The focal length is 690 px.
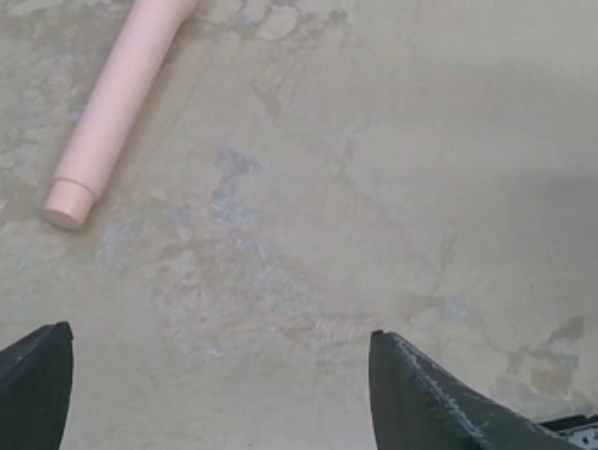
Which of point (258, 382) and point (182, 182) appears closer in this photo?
point (258, 382)

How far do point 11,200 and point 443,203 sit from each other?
28.5 cm

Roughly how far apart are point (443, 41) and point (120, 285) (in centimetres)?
32.6

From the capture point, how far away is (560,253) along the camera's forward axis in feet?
1.579

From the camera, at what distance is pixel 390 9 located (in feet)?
1.852

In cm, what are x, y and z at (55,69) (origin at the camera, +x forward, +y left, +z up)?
(46.8, 16.9, 10.8)

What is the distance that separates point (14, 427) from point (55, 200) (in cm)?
30.5

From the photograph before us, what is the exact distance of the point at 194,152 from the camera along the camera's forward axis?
1.506 ft

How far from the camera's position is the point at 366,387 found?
40.6 centimetres

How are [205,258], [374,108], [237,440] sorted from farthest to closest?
[374,108] > [205,258] > [237,440]

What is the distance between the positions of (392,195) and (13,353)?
14.84 inches

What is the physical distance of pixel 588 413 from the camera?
42.7 cm

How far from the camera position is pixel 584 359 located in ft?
1.462

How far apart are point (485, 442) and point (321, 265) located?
0.351m

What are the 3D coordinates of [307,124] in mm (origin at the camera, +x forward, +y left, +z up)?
(490, -6, 71)

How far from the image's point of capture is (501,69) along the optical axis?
0.557m

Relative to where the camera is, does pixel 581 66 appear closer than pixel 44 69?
No

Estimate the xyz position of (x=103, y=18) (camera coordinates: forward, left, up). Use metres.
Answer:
(0.498, 0.144, 0.152)

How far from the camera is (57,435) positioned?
13.4 cm

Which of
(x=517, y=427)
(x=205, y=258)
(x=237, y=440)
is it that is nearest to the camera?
(x=517, y=427)

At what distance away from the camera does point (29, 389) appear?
4.52 inches

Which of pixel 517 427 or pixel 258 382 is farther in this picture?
pixel 258 382

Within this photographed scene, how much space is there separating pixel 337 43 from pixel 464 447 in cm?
47.8
